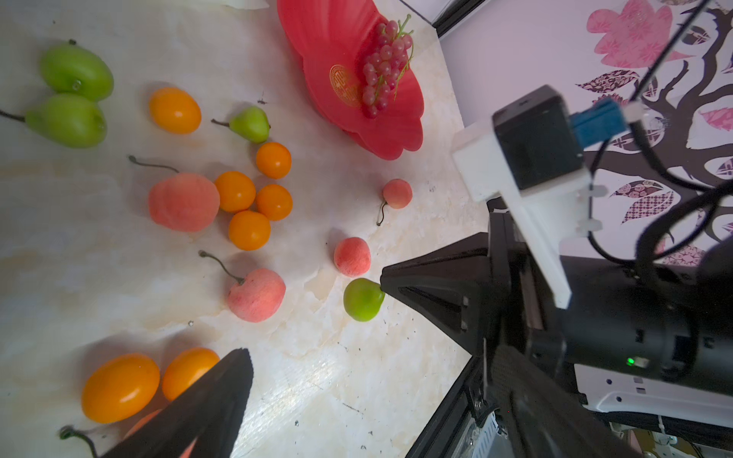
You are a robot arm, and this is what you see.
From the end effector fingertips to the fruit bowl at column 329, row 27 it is 41 centimetres.
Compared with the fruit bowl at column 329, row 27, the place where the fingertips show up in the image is lower.
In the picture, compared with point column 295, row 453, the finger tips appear higher.
